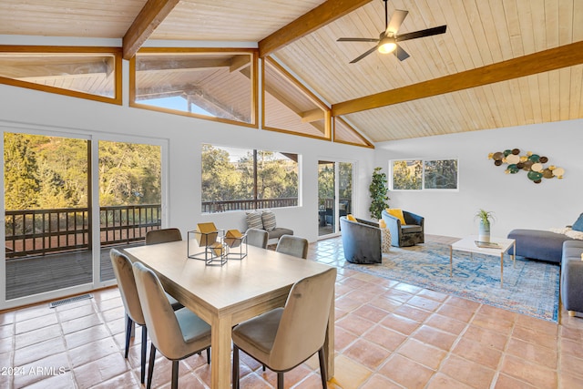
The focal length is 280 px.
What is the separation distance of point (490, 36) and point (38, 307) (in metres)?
6.67

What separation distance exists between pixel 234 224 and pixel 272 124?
2.11 metres

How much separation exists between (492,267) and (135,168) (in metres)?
5.44

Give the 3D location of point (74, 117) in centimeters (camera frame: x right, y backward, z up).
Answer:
(-254, -330, 90)

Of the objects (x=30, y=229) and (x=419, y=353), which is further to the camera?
(x=30, y=229)

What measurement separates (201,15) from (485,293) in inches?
193

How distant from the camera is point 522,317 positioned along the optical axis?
2.76 m

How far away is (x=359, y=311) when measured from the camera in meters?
2.93

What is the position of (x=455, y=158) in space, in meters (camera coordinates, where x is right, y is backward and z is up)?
(3.96, -6.84, 0.88)

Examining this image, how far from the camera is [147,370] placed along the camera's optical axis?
6.65ft

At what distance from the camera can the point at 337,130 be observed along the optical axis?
7059mm

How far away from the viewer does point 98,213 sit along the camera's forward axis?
11.5 feet

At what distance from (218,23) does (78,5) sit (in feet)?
5.68

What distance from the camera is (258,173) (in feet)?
18.3

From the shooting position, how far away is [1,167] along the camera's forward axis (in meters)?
2.89

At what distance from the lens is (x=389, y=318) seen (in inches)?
109

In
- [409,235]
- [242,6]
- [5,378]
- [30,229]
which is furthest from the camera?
[409,235]

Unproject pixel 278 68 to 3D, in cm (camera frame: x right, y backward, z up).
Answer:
(-27, -570, 254)

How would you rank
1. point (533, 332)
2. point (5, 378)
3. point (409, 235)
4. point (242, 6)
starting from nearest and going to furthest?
point (5, 378) → point (533, 332) → point (242, 6) → point (409, 235)

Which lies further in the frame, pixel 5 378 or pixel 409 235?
pixel 409 235

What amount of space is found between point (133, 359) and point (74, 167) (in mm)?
2420

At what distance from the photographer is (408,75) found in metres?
5.21
